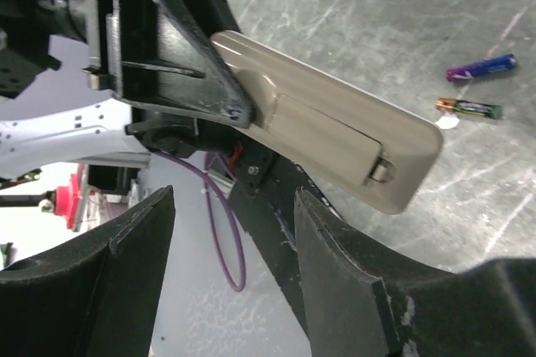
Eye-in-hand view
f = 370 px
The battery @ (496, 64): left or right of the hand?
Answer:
right
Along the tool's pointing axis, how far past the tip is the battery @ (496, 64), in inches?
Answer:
4.9in
